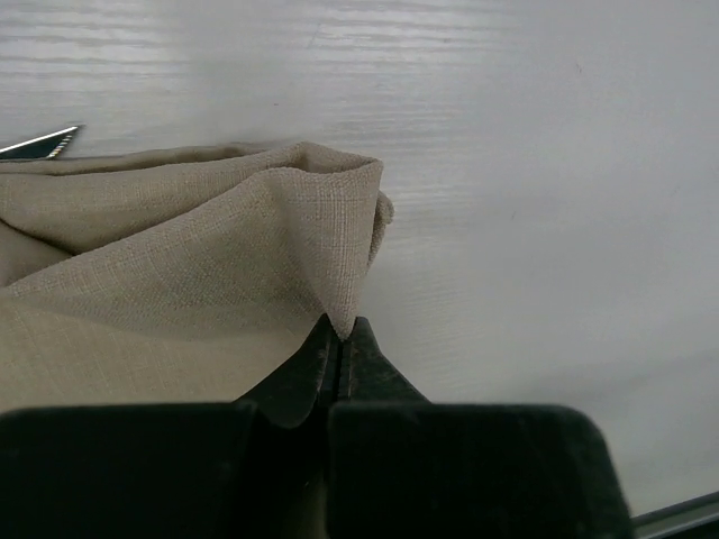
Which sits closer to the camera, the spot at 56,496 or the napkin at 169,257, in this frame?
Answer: the spot at 56,496
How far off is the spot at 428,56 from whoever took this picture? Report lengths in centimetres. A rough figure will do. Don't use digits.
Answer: seventeen centimetres
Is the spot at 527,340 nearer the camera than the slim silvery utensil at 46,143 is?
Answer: nope
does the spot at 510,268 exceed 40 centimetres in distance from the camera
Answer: nope
